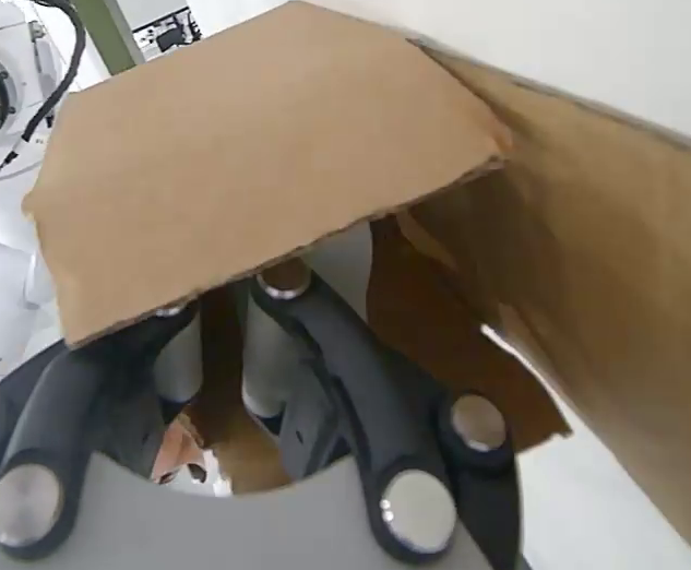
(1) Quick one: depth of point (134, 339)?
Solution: 3.0 in
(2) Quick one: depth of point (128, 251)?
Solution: 3.0 in
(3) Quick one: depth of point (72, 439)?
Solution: 2.5 in
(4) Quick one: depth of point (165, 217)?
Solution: 3.0 in
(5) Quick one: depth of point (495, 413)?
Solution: 3.3 in
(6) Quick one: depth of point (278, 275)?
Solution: 3.4 in
